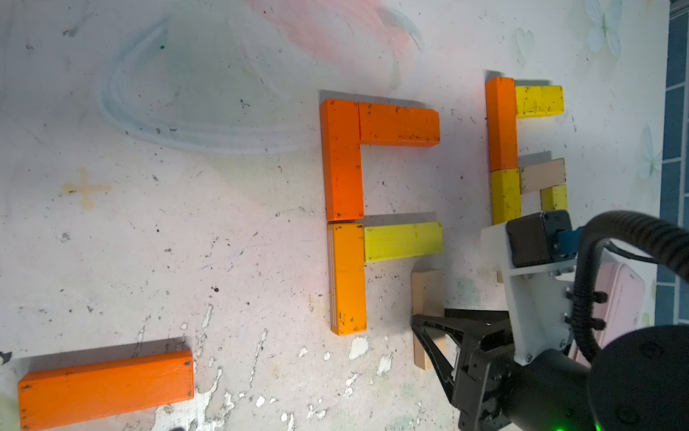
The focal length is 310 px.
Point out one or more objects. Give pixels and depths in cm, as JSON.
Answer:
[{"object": "orange top bar", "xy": [399, 125], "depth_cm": 28.6}, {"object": "orange upright bar", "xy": [342, 158], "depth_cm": 25.8}]

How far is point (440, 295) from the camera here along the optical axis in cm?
31.2

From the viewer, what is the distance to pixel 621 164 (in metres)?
0.508

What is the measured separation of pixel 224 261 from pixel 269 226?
41mm

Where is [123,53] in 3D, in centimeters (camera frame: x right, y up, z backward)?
(-14.0, 9.4, -20.2)

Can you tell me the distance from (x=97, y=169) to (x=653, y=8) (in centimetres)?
78.4

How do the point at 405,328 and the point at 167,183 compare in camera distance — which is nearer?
the point at 167,183

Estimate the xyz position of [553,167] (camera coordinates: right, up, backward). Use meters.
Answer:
(0.248, 0.051, -0.394)

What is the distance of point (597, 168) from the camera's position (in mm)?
473

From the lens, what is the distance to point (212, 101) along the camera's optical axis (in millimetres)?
226

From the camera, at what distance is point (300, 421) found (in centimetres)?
24.1

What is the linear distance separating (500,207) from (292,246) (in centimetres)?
23.8

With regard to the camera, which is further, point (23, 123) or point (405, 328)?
point (405, 328)

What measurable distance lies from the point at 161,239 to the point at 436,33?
30.3 cm

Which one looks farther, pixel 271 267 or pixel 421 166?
pixel 421 166

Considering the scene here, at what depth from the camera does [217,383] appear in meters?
0.213

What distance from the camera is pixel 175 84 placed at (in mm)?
215

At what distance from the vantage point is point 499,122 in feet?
1.149
